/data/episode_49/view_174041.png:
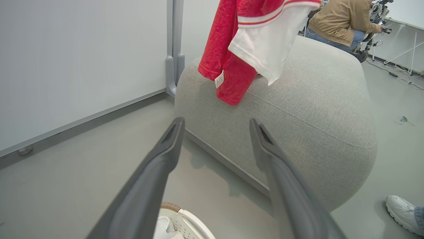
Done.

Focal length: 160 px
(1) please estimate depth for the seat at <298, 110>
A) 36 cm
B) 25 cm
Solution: A
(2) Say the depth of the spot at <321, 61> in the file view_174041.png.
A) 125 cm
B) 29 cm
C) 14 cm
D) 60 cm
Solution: D
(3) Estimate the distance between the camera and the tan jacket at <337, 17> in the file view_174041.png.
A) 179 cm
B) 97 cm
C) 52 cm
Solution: A
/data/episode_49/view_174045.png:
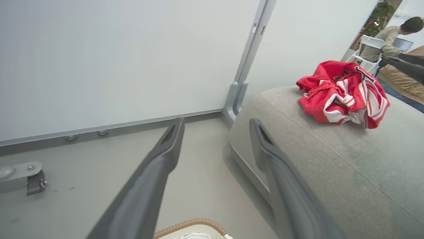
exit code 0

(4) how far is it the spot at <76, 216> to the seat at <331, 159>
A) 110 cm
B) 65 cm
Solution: B
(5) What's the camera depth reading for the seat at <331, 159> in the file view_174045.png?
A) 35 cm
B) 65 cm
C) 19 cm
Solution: A
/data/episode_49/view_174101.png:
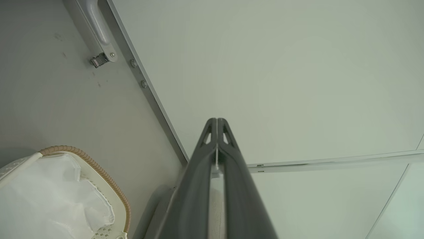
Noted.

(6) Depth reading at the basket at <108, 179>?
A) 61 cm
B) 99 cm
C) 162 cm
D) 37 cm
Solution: D
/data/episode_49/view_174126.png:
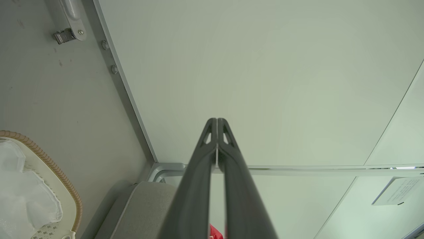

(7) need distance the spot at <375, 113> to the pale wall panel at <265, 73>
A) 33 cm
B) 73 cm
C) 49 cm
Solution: C
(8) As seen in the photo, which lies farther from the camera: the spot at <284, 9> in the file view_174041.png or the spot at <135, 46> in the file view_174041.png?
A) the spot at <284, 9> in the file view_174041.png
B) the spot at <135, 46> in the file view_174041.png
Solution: B
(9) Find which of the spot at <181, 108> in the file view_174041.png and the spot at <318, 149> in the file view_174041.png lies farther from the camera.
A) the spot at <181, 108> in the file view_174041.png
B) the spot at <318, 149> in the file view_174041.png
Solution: A
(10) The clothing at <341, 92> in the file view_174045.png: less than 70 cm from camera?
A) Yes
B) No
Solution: A
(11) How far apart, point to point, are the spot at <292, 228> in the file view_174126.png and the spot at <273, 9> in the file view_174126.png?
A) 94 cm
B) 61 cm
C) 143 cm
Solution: C
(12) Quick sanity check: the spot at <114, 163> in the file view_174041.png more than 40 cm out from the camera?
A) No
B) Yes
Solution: B
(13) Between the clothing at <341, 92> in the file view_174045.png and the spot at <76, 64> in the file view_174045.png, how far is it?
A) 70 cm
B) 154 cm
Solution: A
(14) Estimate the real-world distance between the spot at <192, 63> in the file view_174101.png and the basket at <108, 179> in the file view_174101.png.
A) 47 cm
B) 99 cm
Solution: A
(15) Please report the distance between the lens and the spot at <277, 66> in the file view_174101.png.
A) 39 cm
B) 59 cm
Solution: B
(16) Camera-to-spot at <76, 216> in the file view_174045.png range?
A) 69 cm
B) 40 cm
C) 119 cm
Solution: B
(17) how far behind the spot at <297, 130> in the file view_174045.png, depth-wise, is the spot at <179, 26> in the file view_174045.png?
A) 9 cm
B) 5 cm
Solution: A
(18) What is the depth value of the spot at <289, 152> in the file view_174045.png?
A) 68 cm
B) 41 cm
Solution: B
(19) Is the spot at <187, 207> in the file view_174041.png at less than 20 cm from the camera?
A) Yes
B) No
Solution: B
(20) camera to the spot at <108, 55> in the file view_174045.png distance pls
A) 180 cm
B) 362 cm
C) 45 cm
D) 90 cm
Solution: C
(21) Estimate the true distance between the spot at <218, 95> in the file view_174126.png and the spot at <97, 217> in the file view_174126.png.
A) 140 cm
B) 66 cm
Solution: B
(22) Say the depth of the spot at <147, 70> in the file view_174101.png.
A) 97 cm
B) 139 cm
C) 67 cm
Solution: C
